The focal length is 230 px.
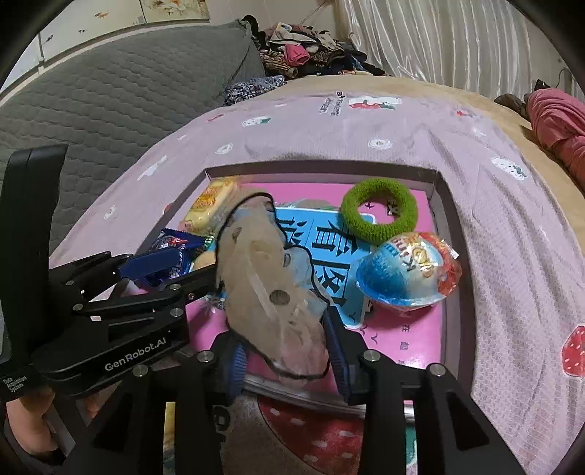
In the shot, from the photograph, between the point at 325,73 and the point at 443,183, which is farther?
the point at 325,73

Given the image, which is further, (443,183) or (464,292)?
(443,183)

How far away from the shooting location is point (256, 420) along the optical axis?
0.117 m

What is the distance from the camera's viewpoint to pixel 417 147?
259 millimetres

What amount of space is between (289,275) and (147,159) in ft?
1.970

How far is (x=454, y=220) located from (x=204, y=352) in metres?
0.203

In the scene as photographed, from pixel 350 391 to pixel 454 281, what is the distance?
9.9cm

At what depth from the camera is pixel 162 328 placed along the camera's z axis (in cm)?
8.8

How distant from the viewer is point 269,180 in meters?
0.273

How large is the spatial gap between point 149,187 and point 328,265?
384 mm

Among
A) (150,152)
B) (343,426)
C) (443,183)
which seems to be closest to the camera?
(343,426)

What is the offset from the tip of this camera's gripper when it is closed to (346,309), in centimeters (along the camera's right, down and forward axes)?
(3.9, 0.2, 2.5)

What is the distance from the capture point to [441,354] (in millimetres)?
113

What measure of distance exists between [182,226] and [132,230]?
13.5 cm

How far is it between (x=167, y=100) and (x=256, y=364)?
0.956m

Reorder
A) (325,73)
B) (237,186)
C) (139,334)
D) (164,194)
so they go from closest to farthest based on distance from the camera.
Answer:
(139,334) → (237,186) → (164,194) → (325,73)

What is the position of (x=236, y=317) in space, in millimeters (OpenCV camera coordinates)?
(-25, 29, 101)

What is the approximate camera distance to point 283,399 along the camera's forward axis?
0.102m

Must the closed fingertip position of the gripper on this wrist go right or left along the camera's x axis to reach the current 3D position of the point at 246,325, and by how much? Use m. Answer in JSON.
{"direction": "left", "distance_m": 0.021}

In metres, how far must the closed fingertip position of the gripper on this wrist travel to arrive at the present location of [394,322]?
0.072

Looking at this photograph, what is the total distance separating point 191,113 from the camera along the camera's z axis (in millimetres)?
745

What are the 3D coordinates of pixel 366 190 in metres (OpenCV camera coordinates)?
(0.075, -0.064, 0.205)

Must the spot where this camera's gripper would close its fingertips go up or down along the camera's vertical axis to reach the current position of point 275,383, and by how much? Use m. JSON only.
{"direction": "down", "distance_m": 0.044}

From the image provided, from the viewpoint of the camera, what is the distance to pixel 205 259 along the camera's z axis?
0.179m

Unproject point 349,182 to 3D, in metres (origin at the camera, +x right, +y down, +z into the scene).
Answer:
(0.067, -0.082, 0.239)

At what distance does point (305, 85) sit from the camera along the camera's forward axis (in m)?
0.855

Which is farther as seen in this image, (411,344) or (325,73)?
(325,73)
